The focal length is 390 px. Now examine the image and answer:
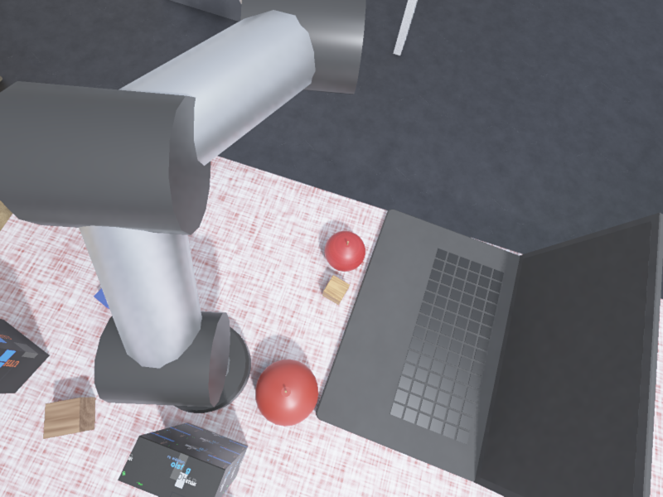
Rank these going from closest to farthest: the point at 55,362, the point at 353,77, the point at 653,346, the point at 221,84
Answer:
the point at 221,84
the point at 353,77
the point at 653,346
the point at 55,362

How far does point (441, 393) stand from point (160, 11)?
188.1cm

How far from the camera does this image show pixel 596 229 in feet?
4.76

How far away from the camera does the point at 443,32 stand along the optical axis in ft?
5.74

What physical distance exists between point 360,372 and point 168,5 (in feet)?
6.00

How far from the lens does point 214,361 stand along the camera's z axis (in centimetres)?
35.9

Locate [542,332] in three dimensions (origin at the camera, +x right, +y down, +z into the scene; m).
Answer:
(0.283, 0.113, 0.518)

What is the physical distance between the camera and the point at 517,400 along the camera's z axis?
50.6 centimetres

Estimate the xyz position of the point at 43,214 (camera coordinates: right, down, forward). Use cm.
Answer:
(-17.3, -2.1, 23.3)

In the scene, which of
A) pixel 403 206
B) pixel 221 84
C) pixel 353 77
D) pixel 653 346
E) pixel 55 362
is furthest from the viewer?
pixel 403 206

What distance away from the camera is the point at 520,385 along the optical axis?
0.51 metres

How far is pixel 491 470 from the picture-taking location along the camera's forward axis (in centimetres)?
49.5

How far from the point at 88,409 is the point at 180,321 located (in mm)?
297

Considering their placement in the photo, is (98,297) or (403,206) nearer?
(98,297)

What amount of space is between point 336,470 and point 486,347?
275 mm

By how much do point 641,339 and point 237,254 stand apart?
518 mm

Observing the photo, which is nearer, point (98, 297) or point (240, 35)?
point (240, 35)

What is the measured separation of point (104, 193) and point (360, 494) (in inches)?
19.11

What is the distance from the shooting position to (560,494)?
40.1 centimetres

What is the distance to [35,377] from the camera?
525mm

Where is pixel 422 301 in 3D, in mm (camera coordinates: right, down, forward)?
(139, 81, 593)

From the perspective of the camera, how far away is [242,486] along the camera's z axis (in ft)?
1.64
